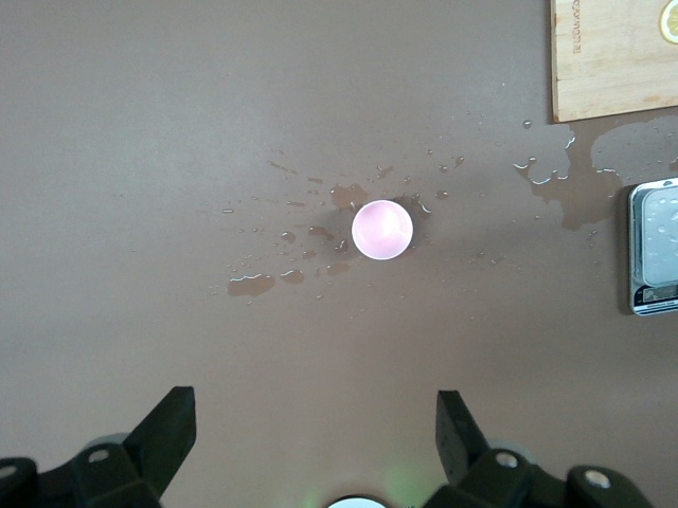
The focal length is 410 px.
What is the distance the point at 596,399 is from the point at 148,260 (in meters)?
0.755

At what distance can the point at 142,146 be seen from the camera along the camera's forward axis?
57.3 centimetres

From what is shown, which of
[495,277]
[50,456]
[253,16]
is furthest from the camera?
[50,456]

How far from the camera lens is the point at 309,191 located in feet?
1.944

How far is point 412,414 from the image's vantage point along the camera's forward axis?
681 millimetres

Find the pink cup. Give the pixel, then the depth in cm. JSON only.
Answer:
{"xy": [382, 229], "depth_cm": 59.1}

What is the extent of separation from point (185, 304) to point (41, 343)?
24.0cm

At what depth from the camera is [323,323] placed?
25.23 inches

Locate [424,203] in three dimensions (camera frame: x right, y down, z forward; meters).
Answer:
(0.120, -0.080, 0.600)

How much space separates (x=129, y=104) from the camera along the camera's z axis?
1.833 feet

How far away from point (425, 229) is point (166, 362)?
17.94 inches

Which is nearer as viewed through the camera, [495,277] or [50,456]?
[495,277]

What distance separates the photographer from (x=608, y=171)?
593 mm

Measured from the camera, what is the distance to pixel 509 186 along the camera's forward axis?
59.6 centimetres

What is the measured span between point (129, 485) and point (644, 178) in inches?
28.55

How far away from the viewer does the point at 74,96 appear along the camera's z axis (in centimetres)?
55.5

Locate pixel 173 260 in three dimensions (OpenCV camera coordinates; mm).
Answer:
(-253, 4, 613)

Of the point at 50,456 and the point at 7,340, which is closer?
the point at 7,340
